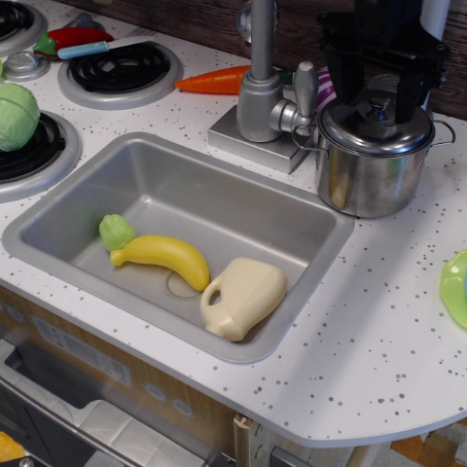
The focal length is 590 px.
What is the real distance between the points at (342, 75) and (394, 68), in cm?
4.6
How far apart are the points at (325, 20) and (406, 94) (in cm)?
8.0
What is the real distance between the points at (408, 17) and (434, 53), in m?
0.04
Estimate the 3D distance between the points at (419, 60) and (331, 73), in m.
0.07
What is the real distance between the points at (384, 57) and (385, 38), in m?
0.03
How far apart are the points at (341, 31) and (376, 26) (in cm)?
3.3
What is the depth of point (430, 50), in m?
0.40
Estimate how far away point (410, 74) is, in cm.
40.7
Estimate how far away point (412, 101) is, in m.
0.42
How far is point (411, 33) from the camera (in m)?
0.41
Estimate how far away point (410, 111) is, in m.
0.43
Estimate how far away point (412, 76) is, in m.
0.41
